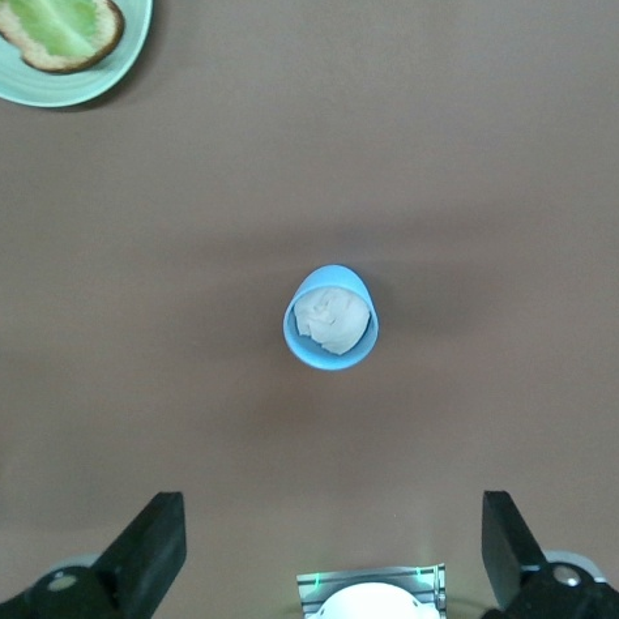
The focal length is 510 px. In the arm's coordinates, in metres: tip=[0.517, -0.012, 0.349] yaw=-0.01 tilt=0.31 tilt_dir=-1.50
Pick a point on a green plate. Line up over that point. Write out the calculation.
Green plate: pixel (128, 45)
Going straight down, the gripper lands at: (345, 232)
Offset right in the image ≈ -0.177 m
Offset up in the image ≈ 0.170 m
Image right, in the arm's axes = (cos(yaw), sin(yaw)) = (cos(-0.01), sin(-0.01)) = (1.000, -0.010)
Image up, in the arm's axes = (-sin(yaw), cos(yaw)) = (0.010, 1.000)
Move = offset right × image right + offset up × image up = -0.177 × (1.000, -0.010) + 0.170 × (0.010, 1.000) = (-0.175, 0.172) m
New position = tip + move = (0.517, -0.012) + (-0.175, 0.172) = (0.342, 0.160) m
Length of the move = √((-0.175)² + 0.172²) = 0.245 m
Lined up before moving (within 0.02 m)? 0.245 ≥ 0.02, so no
